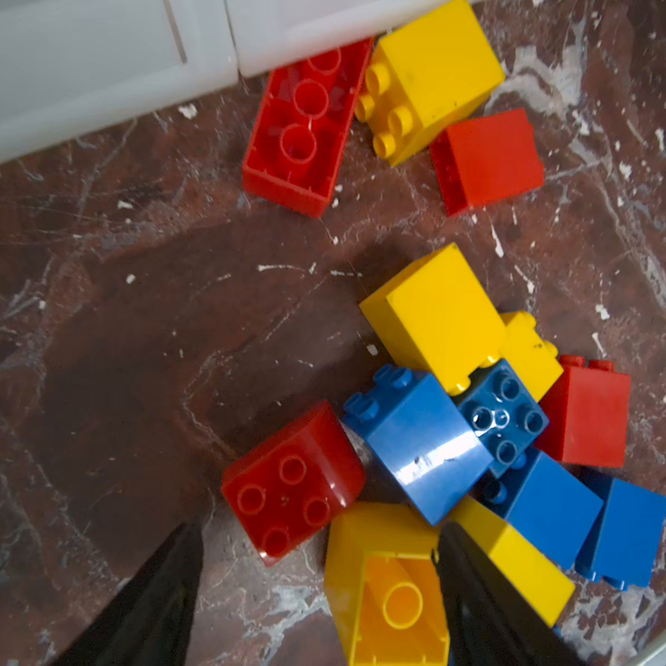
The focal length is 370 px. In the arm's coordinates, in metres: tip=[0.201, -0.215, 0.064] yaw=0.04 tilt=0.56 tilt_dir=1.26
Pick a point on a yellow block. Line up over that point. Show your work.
Yellow block: pixel (537, 579)
Spot straight below the gripper: (297, 494)
Offset right in the picture ~ 0.070 m
Offset up in the picture ~ -0.021 m
Picture right, in the arm's axes = (cos(yaw), sin(yaw)) = (cos(0.04), sin(0.04)) = (0.999, 0.040)
Picture up, in the arm's axes = (-sin(yaw), cos(yaw)) = (-0.040, 0.999)
Move = offset right * picture right + offset up * picture up = 0.070 * (0.999, 0.040) + (-0.021) * (-0.040, 0.999) = (0.071, -0.018) m
Target = tip + move = (0.201, -0.215) + (0.071, -0.018) = (0.272, -0.233) m
Distance to move = sqrt(0.071**2 + (-0.018)**2) = 0.073 m
Lined up before the move (within 0.02 m)? 0.073 >= 0.02, so no
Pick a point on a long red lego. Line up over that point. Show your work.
Long red lego: pixel (293, 160)
Spot straight below the gripper: (297, 494)
Offset right in the picture ~ -0.002 m
Offset up in the picture ~ 0.108 m
Picture right, in the arm's axes = (cos(yaw), sin(yaw)) = (cos(0.04), sin(0.04)) = (0.999, 0.040)
Picture up, in the arm's axes = (-sin(yaw), cos(yaw)) = (-0.040, 0.999)
Move = offset right * picture right + offset up * picture up = -0.002 * (0.999, 0.040) + 0.108 * (-0.040, 0.999) = (-0.006, 0.108) m
Target = tip + move = (0.201, -0.215) + (-0.006, 0.108) = (0.195, -0.107) m
Distance to move = sqrt((-0.006)**2 + 0.108**2) = 0.108 m
Lined up before the move (within 0.02 m)? 0.108 >= 0.02, so no
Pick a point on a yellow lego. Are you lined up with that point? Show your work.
Yellow lego: pixel (433, 72)
Spot straight below the gripper: (297, 494)
Offset right in the picture ~ 0.047 m
Offset up in the picture ~ 0.137 m
Picture right, in the arm's axes = (cos(yaw), sin(yaw)) = (cos(0.04), sin(0.04)) = (0.999, 0.040)
Picture up, in the arm's axes = (-sin(yaw), cos(yaw)) = (-0.040, 0.999)
Move = offset right * picture right + offset up * picture up = 0.047 * (0.999, 0.040) + 0.137 * (-0.040, 0.999) = (0.041, 0.139) m
Target = tip + move = (0.201, -0.215) + (0.041, 0.139) = (0.242, -0.076) m
Distance to move = sqrt(0.041**2 + 0.139**2) = 0.145 m
Lined up (within 0.02 m)? 0.145 >= 0.02, so no
